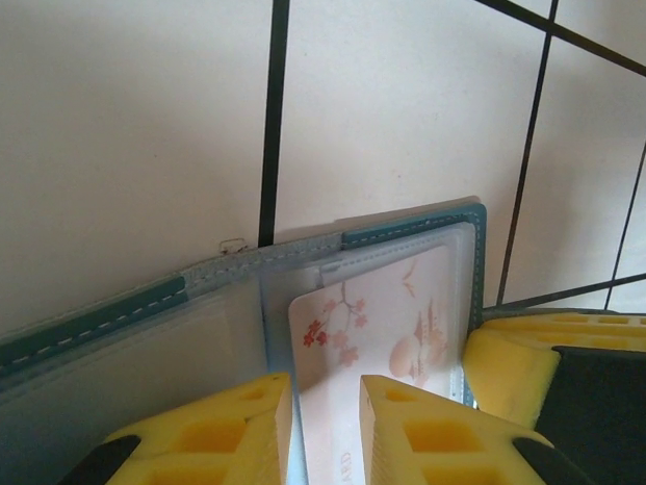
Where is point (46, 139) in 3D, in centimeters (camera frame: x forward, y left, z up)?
(6.8, 4.7, 1.7)

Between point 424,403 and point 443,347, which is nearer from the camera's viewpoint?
point 424,403

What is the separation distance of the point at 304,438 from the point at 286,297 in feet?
0.12

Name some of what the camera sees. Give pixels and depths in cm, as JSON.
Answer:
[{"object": "card holder", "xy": [405, 233], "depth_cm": 11.9}, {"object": "pale card", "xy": [379, 331], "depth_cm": 11.1}]

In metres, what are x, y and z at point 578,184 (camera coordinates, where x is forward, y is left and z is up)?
(0.171, -0.106, 0.024)

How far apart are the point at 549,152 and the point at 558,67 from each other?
3.0 cm

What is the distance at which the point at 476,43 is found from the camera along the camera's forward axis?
12.0 centimetres

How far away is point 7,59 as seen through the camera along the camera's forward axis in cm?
6.3

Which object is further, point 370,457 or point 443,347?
point 443,347

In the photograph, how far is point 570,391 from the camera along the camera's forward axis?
0.10 meters

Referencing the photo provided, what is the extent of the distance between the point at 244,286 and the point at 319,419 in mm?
41

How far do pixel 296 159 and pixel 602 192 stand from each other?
15.9 centimetres

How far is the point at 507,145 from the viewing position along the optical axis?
5.43 inches

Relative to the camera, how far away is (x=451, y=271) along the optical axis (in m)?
0.13

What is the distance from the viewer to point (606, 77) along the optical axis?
16.4 cm

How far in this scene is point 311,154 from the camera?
0.319 feet

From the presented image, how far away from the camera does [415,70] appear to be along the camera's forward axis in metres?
0.11
